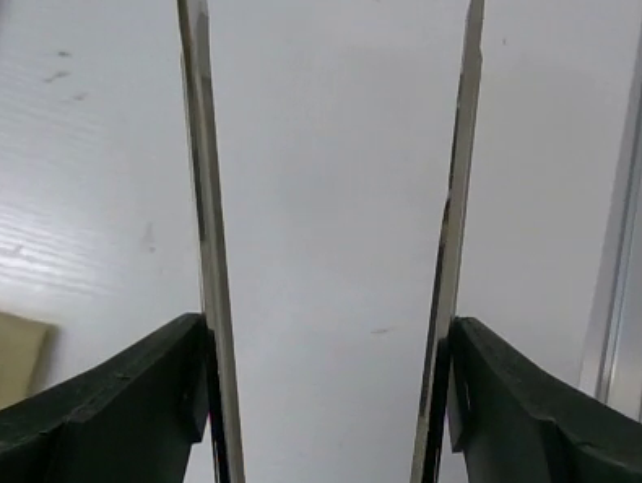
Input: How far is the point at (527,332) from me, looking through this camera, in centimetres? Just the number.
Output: 32.7
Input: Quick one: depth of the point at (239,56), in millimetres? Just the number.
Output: 317
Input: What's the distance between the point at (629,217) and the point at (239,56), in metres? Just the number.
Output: 0.228
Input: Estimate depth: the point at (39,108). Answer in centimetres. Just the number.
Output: 29.9
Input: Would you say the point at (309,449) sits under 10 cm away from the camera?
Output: no
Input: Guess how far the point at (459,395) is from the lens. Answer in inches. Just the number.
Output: 5.4
